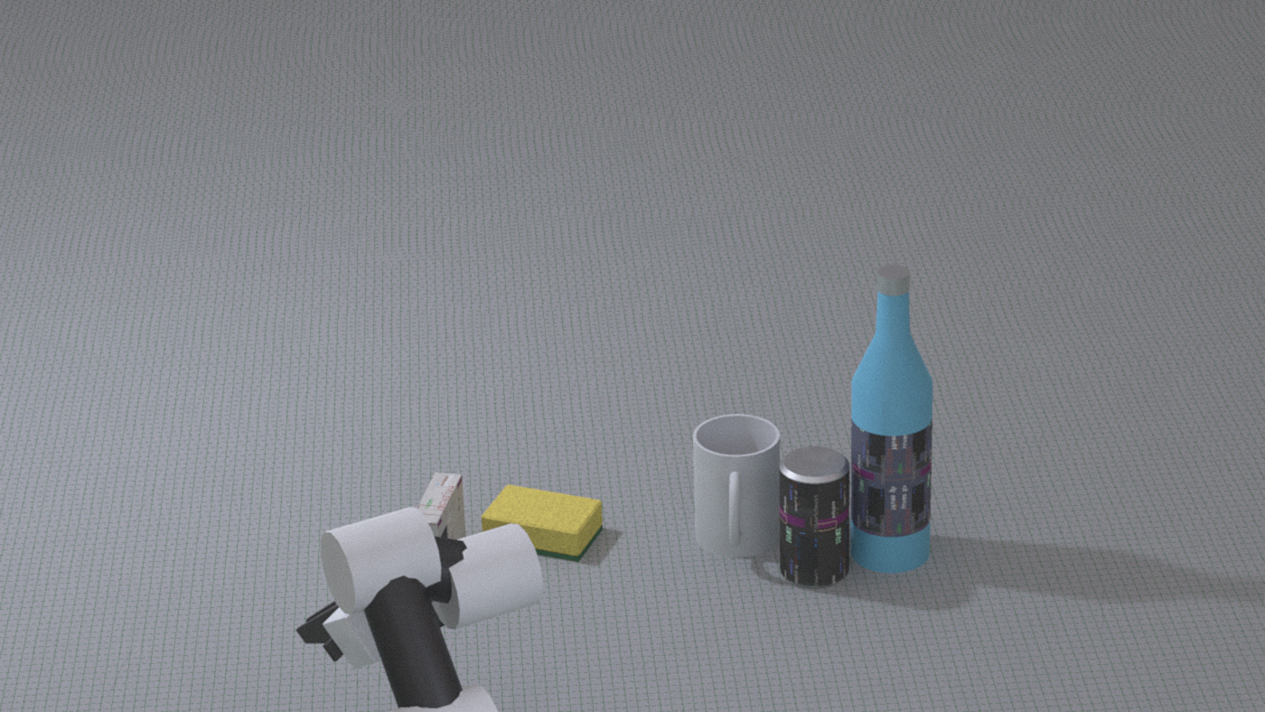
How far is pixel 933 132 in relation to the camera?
12.399 feet

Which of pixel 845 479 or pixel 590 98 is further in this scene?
pixel 590 98

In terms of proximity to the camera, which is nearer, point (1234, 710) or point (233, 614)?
point (1234, 710)

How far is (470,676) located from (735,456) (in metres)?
0.335

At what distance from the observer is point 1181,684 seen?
267.8 centimetres

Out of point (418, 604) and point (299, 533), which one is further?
point (299, 533)

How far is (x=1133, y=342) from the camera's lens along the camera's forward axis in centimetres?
326.0

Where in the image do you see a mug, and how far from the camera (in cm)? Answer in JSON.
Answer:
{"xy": [736, 485], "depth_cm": 282.8}

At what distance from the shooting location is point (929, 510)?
2854 millimetres

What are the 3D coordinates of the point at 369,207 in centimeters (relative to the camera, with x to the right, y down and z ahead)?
(-31.9, -18.0, 362.9)

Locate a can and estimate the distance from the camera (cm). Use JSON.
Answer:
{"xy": [814, 517], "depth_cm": 279.6}

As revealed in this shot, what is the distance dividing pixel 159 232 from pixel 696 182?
651 mm

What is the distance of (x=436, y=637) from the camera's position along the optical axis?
236.8 cm

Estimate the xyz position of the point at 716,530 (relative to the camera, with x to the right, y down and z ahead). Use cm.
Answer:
(8.0, 16.8, 288.5)

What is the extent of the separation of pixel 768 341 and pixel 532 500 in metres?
0.461

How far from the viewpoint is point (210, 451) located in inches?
122.28

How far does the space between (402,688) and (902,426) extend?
0.639 metres

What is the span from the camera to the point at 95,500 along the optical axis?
3024mm

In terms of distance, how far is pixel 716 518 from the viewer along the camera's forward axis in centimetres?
287.7
